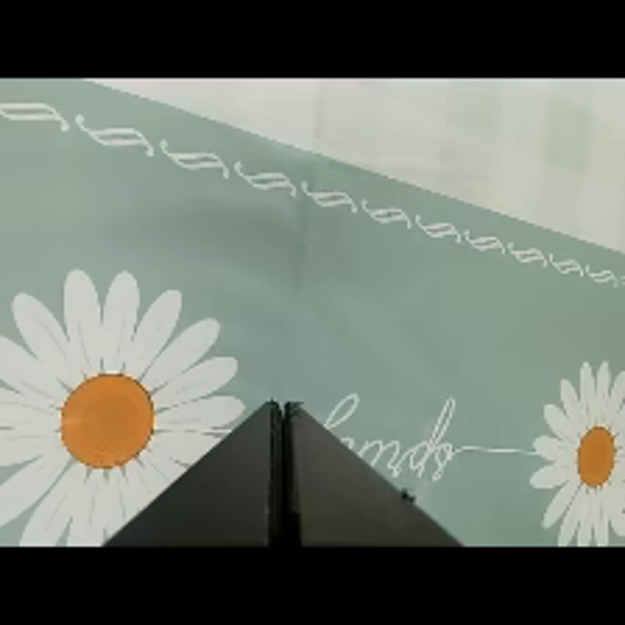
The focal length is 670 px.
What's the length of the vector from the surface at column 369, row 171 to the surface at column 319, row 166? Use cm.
about 3.0 cm

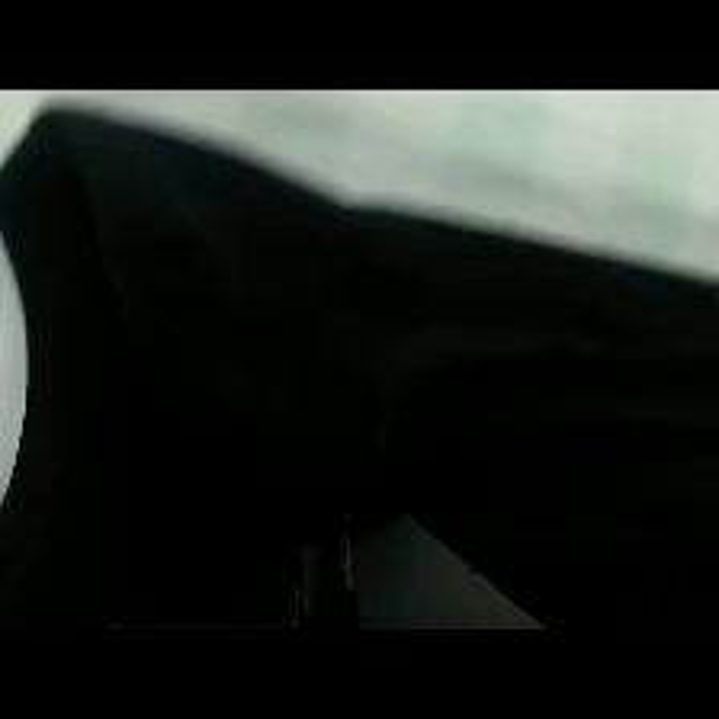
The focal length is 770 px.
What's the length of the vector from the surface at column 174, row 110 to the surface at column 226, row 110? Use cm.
about 1.7 cm

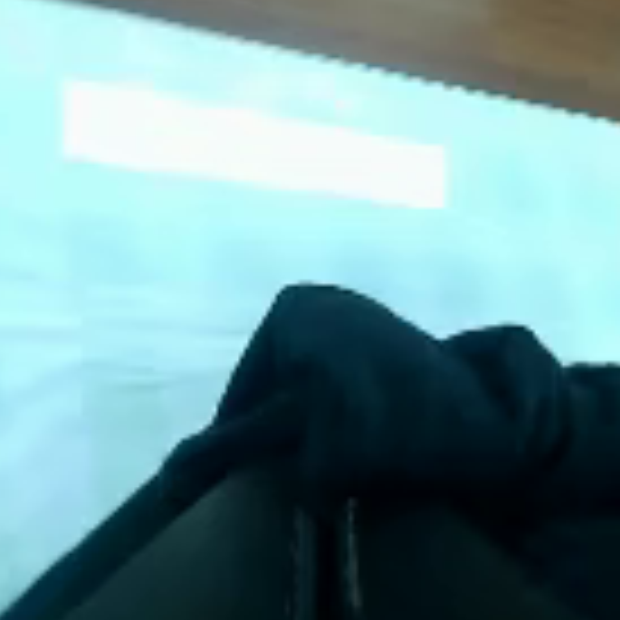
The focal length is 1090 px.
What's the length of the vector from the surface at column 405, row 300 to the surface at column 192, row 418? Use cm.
about 16.8 cm

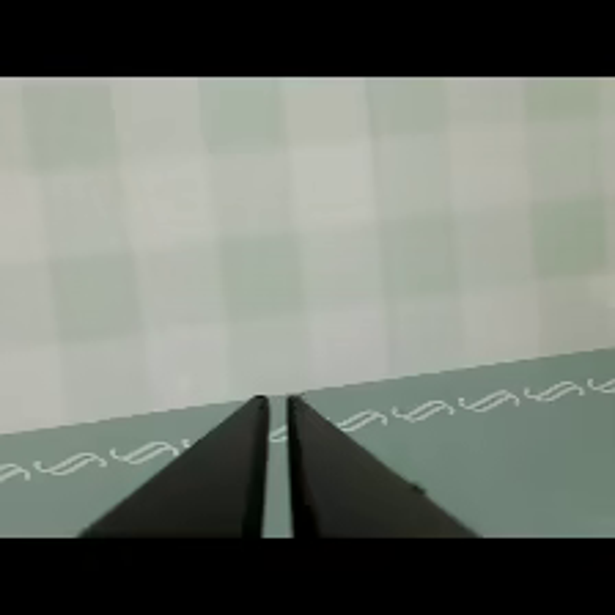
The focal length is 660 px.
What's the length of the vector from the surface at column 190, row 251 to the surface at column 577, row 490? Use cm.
about 24.0 cm

